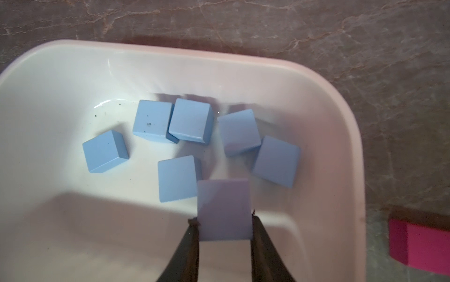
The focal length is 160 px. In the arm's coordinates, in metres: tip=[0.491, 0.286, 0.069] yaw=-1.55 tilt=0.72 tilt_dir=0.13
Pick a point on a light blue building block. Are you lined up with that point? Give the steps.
Light blue building block: pixel (224, 207)
Spot straight below the gripper: (223, 228)
Error right in the image ≈ 0.002 m
Error up in the image ≈ 0.012 m
Image right, in the arm's axes = (cos(yaw), sin(yaw)) = (cos(-1.55), sin(-1.55)) = (0.021, -1.000)
Image up, in the arm's axes = (-sin(yaw), cos(yaw)) = (1.000, 0.021)
Move = error right × image right + error up × image up = 0.002 × (0.021, -1.000) + 0.012 × (1.000, 0.021) = (0.012, -0.002) m
Goal = tip + move = (0.491, 0.286) + (0.012, -0.002) = (0.503, 0.284) m
Length of the move = √(0.012² + (-0.002)²) = 0.012 m
Lined up (within 0.02 m)? 0.012 < 0.02, so yes
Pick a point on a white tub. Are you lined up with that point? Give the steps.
White tub: pixel (73, 61)
Spot straight below the gripper: (223, 228)
Error right in the image ≈ -0.118 m
Error up in the image ≈ 0.108 m
Image right, in the arm's axes = (cos(yaw), sin(yaw)) = (cos(-1.55), sin(-1.55)) = (0.021, -1.000)
Image up, in the arm's axes = (-sin(yaw), cos(yaw)) = (1.000, 0.021)
Move = error right × image right + error up × image up = -0.118 × (0.021, -1.000) + 0.108 × (1.000, 0.021) = (0.106, 0.120) m
Goal = tip + move = (0.491, 0.286) + (0.106, 0.120) = (0.597, 0.406) m
Length of the move = √(0.106² + 0.120²) = 0.160 m
Lined up (within 0.02 m)? 0.160 ≥ 0.02, so no
